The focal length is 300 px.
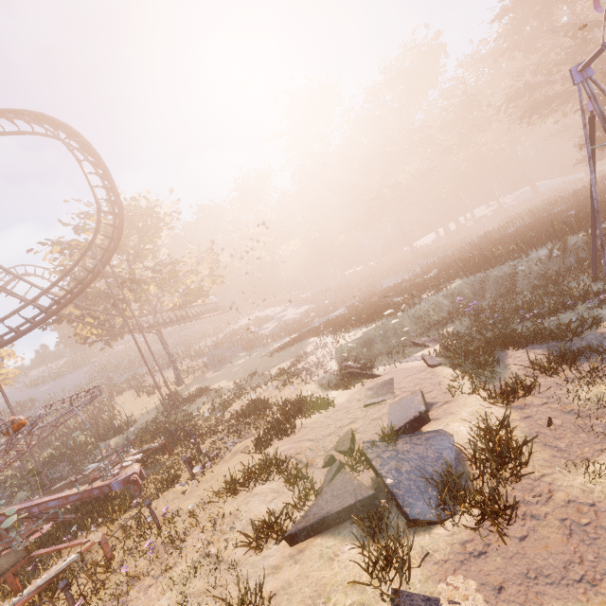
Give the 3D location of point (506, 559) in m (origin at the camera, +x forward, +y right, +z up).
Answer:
(3.67, 2.46, -3.10)

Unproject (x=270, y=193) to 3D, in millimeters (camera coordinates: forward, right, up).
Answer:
(63500, -6846, 22920)

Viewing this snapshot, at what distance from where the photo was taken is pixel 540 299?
35.7 feet

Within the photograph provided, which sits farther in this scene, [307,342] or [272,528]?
[307,342]

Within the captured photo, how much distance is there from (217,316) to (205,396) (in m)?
59.8

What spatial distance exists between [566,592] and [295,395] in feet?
34.9

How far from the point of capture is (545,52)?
40.6 m

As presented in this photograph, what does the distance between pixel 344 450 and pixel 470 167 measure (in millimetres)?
87876

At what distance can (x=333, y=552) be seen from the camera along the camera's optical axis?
491 centimetres

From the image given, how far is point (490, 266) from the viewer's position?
1638 centimetres

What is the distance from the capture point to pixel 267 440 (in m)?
10.1

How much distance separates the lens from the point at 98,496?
37.3 feet

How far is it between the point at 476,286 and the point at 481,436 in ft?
42.5

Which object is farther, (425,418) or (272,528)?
(425,418)

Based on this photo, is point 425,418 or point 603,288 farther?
point 603,288

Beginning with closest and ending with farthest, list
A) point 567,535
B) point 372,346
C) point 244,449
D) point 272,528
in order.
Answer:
point 567,535, point 272,528, point 244,449, point 372,346

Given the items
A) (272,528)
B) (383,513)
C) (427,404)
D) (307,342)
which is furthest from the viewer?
(307,342)

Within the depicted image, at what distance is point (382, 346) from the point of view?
585 inches

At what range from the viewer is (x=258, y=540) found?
5875 millimetres

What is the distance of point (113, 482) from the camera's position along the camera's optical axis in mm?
10594

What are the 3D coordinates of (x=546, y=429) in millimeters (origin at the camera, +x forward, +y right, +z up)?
(5473, 4404, -2283)

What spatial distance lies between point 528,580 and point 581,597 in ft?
1.50

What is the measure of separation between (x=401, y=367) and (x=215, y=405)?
11.0 metres
